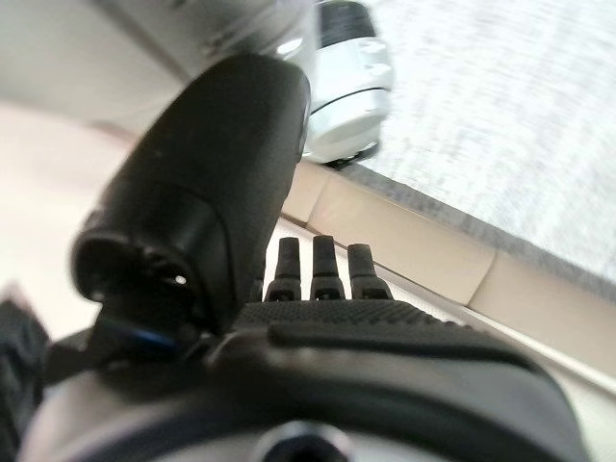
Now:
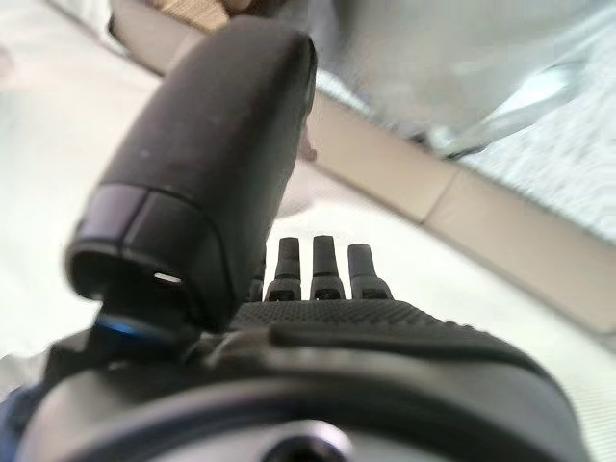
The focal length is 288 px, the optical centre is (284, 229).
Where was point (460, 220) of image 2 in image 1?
[340, 220]
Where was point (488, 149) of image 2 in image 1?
[378, 153]
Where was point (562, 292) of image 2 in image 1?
[429, 275]
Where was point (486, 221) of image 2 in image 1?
[361, 219]
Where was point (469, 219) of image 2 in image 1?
[347, 219]
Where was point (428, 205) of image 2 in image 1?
[313, 209]
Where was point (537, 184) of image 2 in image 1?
[421, 181]
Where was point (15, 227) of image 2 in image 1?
out of view
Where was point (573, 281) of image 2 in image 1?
[437, 264]
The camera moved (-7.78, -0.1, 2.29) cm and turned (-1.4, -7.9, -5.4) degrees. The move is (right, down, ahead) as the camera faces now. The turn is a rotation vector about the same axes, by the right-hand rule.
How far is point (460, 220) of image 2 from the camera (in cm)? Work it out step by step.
Same point in image 1: (340, 220)
Lens distortion: small
Without the rotation = (340, 220) rotated by (1.4, 7.9, 5.4) degrees = (384, 220)
Parallax in x = 384 - 460 = -76 px
Pixels from centre = 384 - 284 = 100 px
Depth = (focal length × move right - pixels from centre × move ahead) / parallax = (288 × (-7.78) - 100 × 2.29) / (-76) = (-2240.64 - 229) / (-76) = -2469.64 / (-76) = 32.5 cm
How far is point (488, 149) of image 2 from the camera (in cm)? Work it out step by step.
Same point in image 1: (378, 153)
Lens distortion: small
Without the rotation = (378, 153) rotated by (1.4, 7.9, 5.4) degrees = (433, 152)
Parallax in x = 433 - 488 = -55 px
Pixels from centre = 433 - 284 = 149 px
Depth = (focal length × move right - pixels from centre × move ahead) / parallax = (288 × (-7.78) - 149 × 2.29) / (-55) = (-2240.64 - 341.21) / (-55) = -2581.85 / (-55) = 46.9 cm
